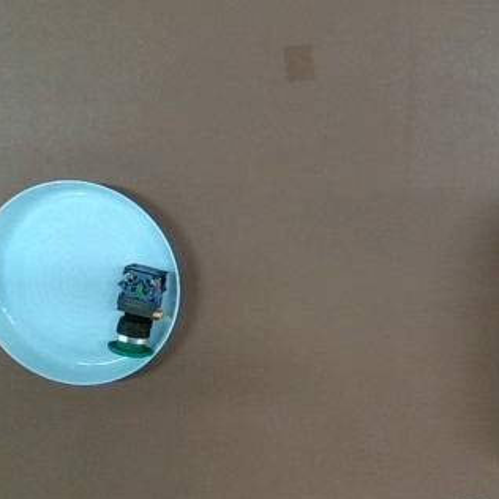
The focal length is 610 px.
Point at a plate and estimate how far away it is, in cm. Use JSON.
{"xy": [46, 264], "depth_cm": 56.0}
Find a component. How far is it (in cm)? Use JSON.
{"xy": [138, 307], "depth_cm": 52.7}
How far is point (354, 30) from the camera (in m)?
0.516
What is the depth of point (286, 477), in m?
0.594
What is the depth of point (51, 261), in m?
0.559
